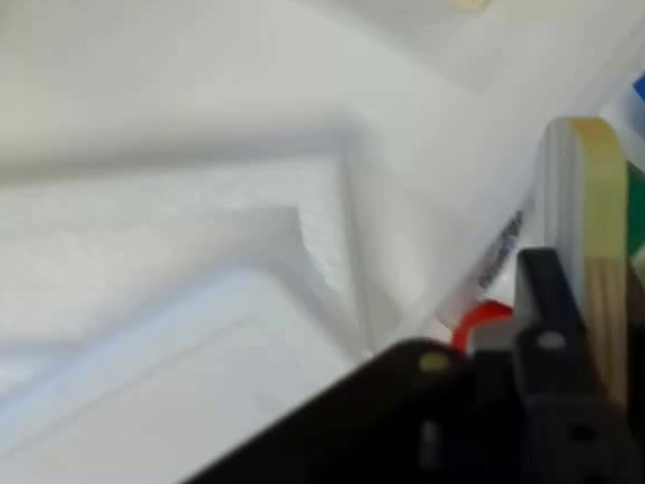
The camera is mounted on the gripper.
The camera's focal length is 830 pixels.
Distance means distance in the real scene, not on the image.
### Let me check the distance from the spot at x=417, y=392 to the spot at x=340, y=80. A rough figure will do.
Straight line: 29 centimeters.

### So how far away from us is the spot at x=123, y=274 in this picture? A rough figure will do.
Approximately 44 centimeters.

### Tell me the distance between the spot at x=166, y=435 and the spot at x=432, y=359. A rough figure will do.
Looks like 34 centimeters.

